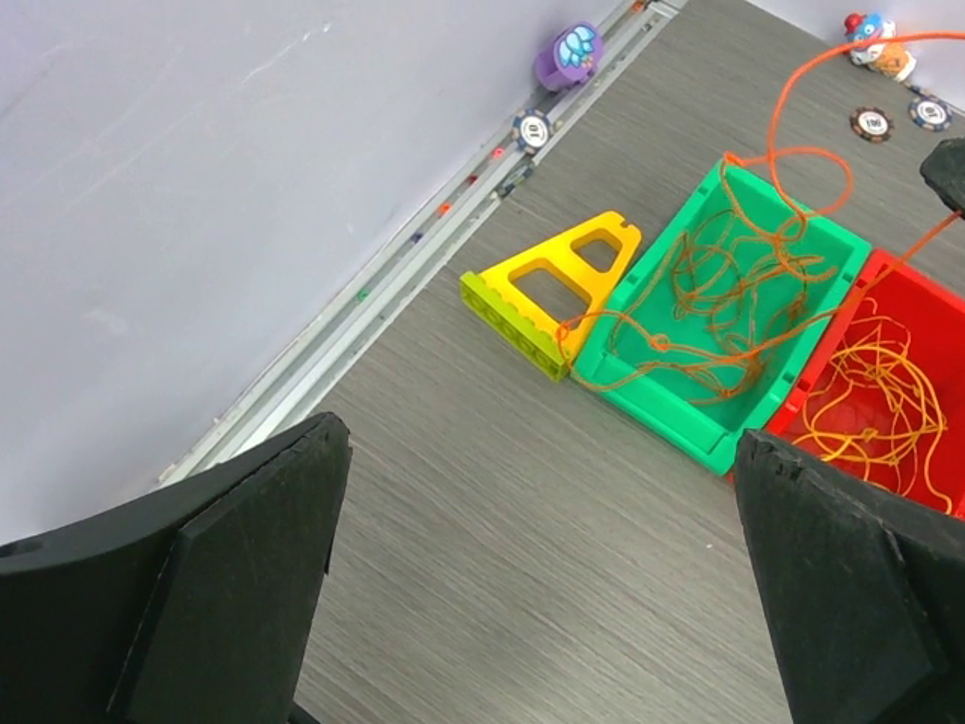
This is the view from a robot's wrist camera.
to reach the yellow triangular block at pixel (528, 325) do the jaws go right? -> No
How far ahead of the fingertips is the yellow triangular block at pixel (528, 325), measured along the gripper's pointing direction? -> 22.4 cm ahead.
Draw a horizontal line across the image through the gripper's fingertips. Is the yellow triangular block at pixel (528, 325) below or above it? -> In the image, the yellow triangular block at pixel (528, 325) is above the gripper's fingertips.
